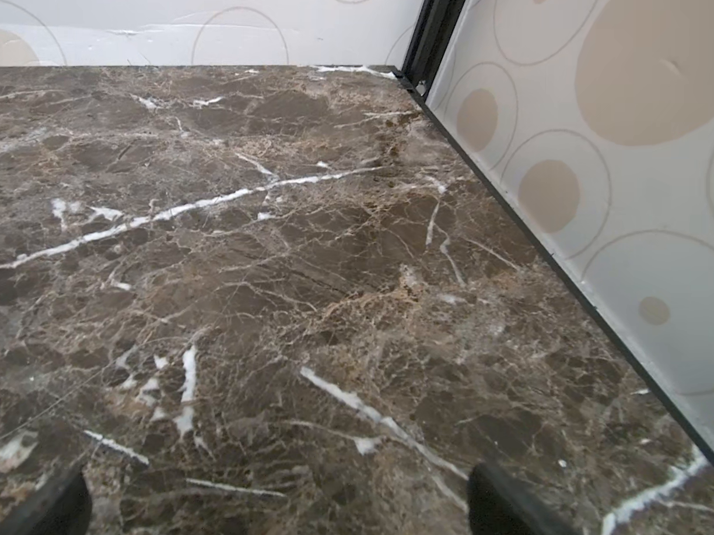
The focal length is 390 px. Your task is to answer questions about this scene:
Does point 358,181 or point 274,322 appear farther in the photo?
point 358,181

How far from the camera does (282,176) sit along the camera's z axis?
0.275 meters

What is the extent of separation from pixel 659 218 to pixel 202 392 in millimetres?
307

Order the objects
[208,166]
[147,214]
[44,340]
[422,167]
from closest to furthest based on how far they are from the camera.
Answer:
1. [44,340]
2. [147,214]
3. [208,166]
4. [422,167]

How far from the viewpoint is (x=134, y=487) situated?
0.138 m

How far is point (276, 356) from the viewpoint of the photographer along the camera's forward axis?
189mm

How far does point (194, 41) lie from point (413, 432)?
15.18 inches

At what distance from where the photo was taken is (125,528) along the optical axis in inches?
5.11

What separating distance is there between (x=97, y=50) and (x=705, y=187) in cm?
48.1

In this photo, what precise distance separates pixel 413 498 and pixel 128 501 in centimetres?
11.3

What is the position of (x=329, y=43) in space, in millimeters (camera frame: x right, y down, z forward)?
(-34, -229, 428)

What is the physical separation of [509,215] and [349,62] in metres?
0.263

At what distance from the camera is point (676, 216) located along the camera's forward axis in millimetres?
295

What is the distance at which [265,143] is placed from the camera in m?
0.295

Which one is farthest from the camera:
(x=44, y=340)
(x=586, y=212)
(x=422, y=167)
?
(x=586, y=212)

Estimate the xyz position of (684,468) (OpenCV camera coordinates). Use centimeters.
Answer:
(14.5, 8.6, 21.6)

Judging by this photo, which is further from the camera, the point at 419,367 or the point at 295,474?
the point at 419,367

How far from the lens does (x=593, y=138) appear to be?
0.334m

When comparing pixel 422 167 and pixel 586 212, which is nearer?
pixel 422 167

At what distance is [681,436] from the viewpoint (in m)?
0.226

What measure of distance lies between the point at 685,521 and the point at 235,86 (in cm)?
37.9

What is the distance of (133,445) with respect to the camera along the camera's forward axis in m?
0.146

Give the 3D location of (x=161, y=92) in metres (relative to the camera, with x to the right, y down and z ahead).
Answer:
(-0.166, -0.139, 0.304)
